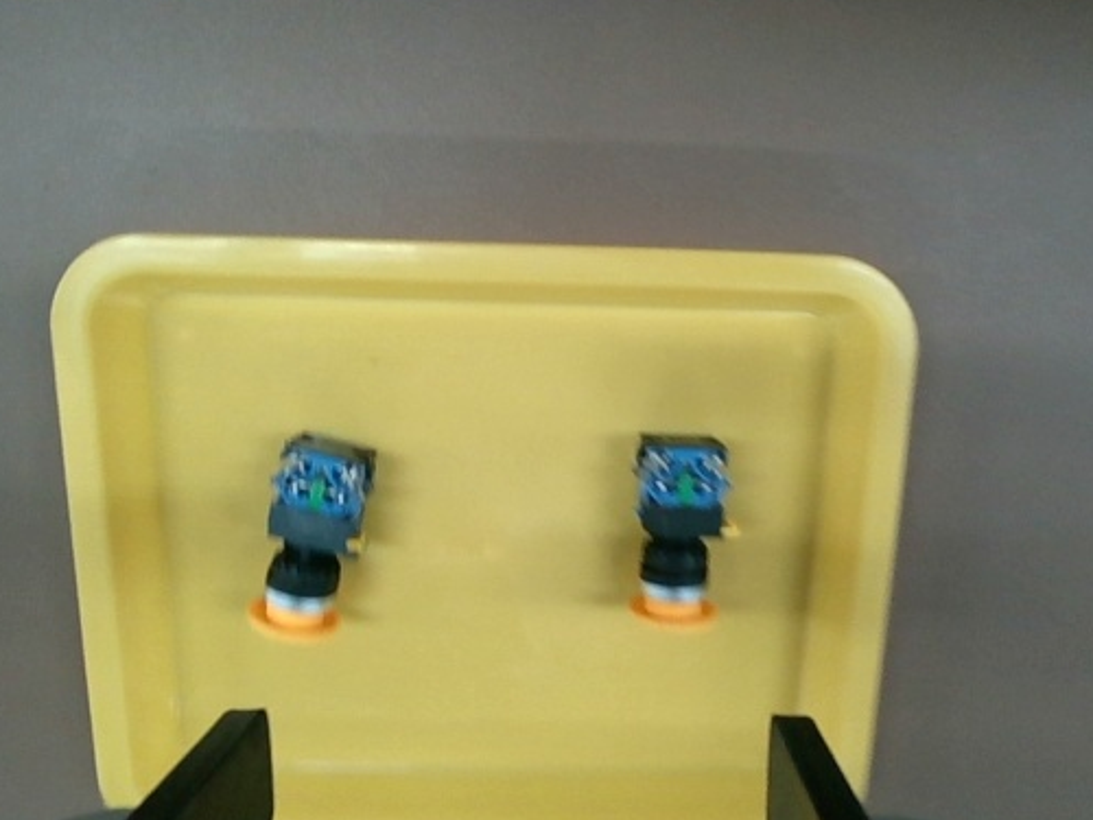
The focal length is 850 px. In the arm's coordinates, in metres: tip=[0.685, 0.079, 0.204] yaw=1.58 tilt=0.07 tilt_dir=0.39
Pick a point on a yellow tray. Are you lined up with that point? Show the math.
Yellow tray: at (488, 707)
Going straight down, the gripper lands at: (543, 478)
Error right in the image ≈ -0.028 m
Error up in the image ≈ -0.110 m
Image right, in the arm's axes = (cos(yaw), sin(yaw)) = (cos(1.58), sin(1.58)) = (-0.009, 1.000)
Image up, in the arm's axes = (-sin(yaw), cos(yaw)) = (-1.000, -0.009)
Move = error right * image right + error up * image up = -0.028 * (-0.009, 1.000) + (-0.110) * (-1.000, -0.009) = (0.110, -0.027) m
Target = tip + move = (0.685, 0.079) + (0.110, -0.027) = (0.795, 0.052) m
Distance to move = sqrt(0.110^2 + (-0.027)^2) = 0.113 m
Lined up (within 0.02 m)? 0.113 >= 0.02, so no
